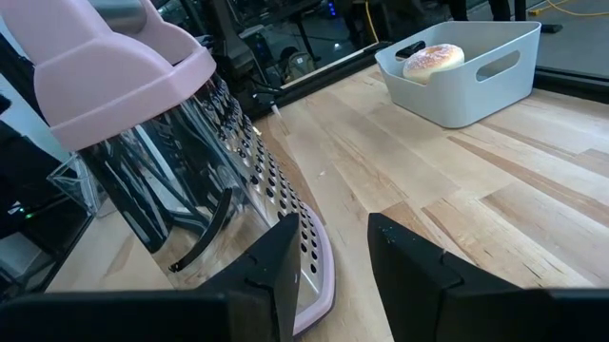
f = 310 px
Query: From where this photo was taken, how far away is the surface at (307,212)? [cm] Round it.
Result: 29 cm.
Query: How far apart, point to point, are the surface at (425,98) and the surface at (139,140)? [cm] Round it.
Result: 36 cm.
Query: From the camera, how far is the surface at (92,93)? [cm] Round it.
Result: 15 cm.
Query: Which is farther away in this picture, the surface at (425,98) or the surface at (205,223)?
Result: The surface at (425,98).
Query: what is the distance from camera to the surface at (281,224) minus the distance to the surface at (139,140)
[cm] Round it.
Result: -7 cm.
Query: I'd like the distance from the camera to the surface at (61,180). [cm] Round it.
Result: 61 cm.
